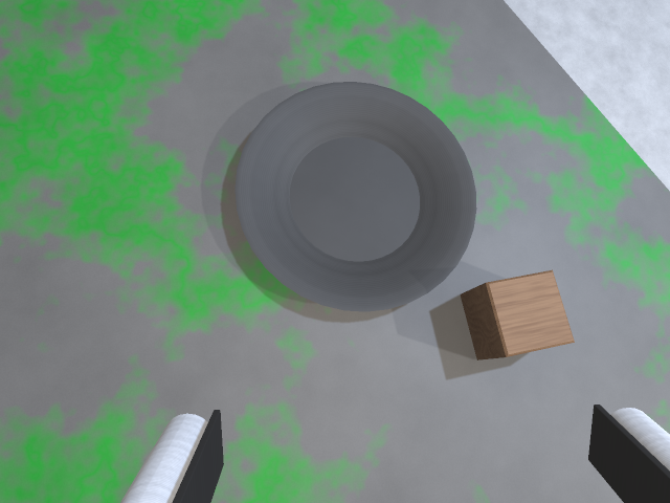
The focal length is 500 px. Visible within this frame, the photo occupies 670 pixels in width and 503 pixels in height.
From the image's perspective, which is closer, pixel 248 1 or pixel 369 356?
pixel 369 356

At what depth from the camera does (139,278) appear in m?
0.311

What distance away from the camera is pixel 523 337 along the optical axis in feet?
0.938

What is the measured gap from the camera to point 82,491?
0.278 metres

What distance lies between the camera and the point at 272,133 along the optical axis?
13.00 inches

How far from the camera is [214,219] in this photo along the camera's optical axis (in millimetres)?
326

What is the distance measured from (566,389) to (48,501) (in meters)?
0.317

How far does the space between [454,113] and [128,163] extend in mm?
232

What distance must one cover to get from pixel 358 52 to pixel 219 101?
0.360 feet

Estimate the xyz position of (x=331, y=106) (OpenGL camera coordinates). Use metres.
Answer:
(-0.003, 0.100, -0.342)

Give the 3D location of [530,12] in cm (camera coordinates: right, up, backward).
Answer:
(51.5, 63.0, -131.4)

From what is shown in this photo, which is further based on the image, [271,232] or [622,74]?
[622,74]

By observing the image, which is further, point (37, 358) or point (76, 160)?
point (76, 160)

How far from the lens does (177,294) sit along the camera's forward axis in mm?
311

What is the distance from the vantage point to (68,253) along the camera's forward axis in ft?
1.014

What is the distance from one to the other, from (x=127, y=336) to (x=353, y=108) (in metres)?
0.209

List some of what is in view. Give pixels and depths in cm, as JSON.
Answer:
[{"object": "block", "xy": [516, 315], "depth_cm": 28.9}, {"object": "plate", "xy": [355, 196], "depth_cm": 33.8}]

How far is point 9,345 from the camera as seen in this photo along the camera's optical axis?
29.2 centimetres
